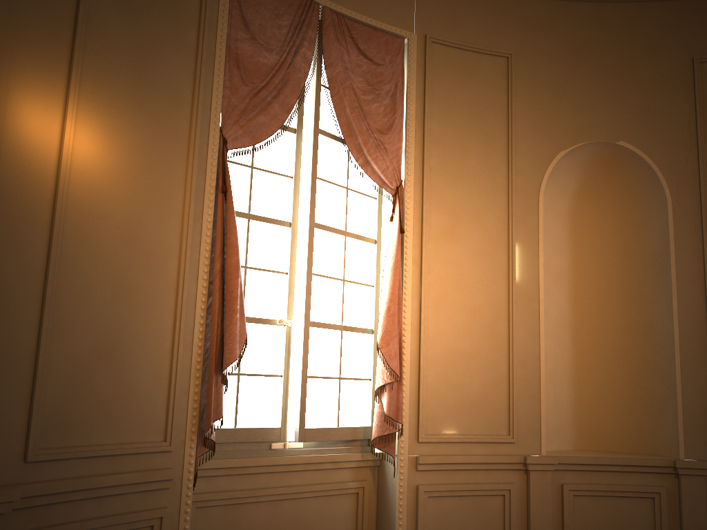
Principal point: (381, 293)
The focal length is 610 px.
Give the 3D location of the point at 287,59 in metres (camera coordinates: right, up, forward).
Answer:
(-0.56, 1.39, 3.64)

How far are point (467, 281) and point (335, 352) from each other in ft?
3.39

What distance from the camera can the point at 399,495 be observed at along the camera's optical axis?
12.4 feet

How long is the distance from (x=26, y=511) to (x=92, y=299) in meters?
0.89

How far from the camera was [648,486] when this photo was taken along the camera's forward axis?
410 cm

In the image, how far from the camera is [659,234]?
14.7 ft

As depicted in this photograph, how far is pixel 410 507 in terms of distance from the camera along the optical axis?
3820 mm

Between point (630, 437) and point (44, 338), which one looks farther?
point (630, 437)

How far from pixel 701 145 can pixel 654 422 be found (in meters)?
2.02

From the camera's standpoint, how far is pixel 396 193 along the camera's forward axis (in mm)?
4082

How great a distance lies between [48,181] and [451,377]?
102 inches

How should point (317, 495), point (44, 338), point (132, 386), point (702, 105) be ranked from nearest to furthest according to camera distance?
point (44, 338)
point (132, 386)
point (317, 495)
point (702, 105)

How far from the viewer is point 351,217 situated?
408 centimetres

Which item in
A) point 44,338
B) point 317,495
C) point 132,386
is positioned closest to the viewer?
point 44,338

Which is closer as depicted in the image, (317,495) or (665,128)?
(317,495)

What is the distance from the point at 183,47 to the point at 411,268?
6.12 ft

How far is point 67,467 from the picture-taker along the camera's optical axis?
2562mm

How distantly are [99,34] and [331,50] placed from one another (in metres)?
1.53

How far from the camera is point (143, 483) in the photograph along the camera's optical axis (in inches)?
111

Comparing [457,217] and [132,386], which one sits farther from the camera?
[457,217]

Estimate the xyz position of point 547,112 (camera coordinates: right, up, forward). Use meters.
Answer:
(1.22, 1.33, 4.51)

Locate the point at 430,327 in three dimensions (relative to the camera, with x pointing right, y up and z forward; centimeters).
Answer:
(32, -23, 404)

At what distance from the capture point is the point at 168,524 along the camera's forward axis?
293cm
